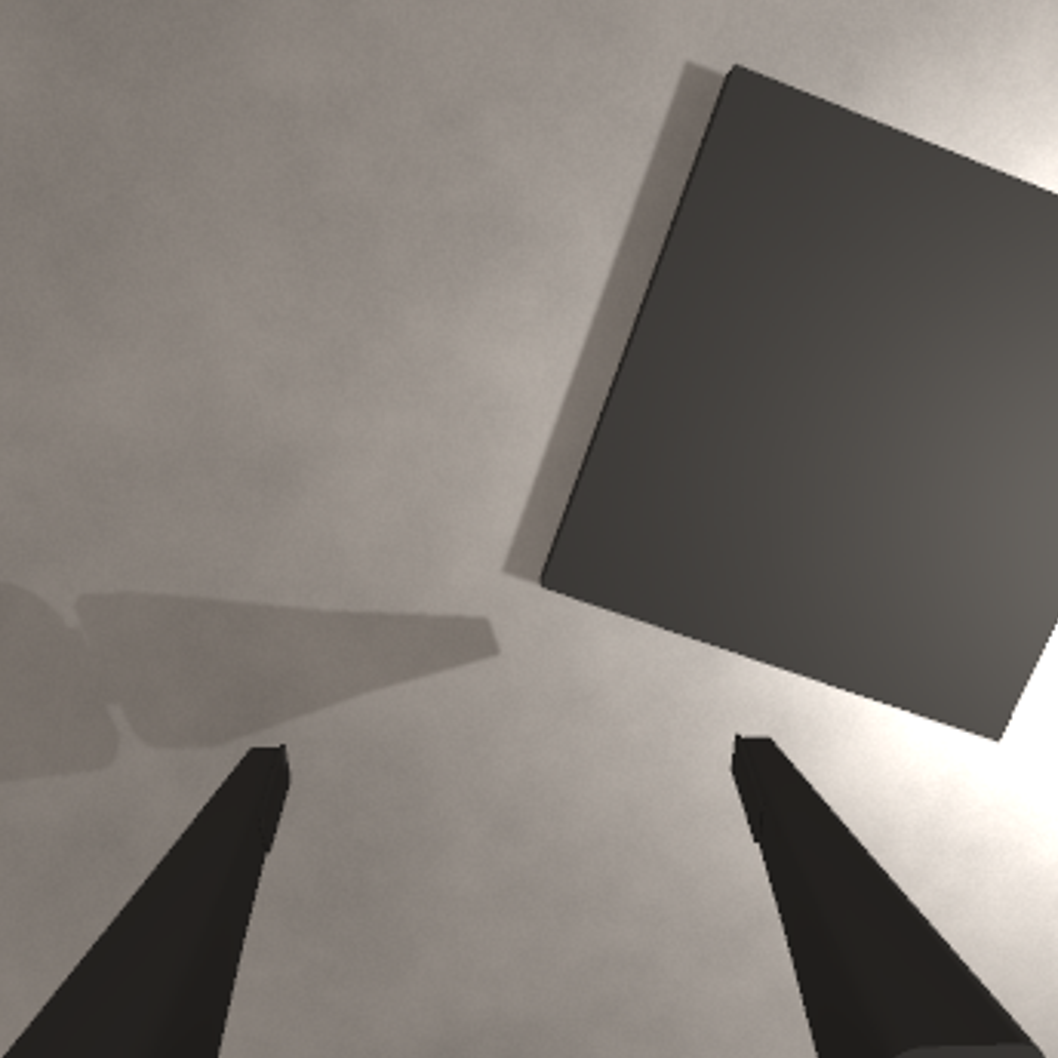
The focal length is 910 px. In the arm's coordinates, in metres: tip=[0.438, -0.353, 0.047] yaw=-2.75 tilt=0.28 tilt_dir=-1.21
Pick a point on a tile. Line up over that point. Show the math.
Tile: at (875, 407)
Going straight down, the gripper lands at: (508, 672)
Gap right in the image: about 0.071 m
Gap up in the image: about 0.055 m
Image right, in the arm's axes = (cos(yaw), sin(yaw)) = (cos(-2.75), sin(-2.75)) = (-0.924, -0.382)
Image up, in the arm's axes = (-sin(yaw), cos(yaw)) = (0.382, -0.924)
Move = gap right * image right + gap up * image up = 0.071 * (-0.924, -0.382) + 0.055 * (0.382, -0.924) = (-0.045, -0.078) m
Goal = tip + move = (0.438, -0.353) + (-0.045, -0.078) = (0.393, -0.431) m
Distance to move = sqrt((-0.045)^2 + (-0.078)^2) = 0.090 m
Lined up to begin with (within 0.02 m)? 0.090 >= 0.02, so no
